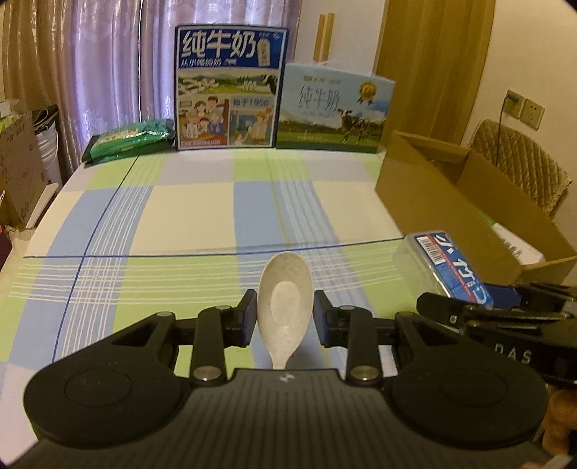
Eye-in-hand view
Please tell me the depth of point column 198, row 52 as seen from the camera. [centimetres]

41.8 centimetres, roughly.

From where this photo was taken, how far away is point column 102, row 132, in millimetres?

Somewhere near 1201 millimetres.

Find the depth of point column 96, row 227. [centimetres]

It's roughly 33.5 centimetres from the lens.

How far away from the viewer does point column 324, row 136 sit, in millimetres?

About 607 millimetres.

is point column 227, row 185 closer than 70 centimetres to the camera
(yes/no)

yes

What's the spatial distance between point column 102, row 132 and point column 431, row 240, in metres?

Close to 1.651 metres.

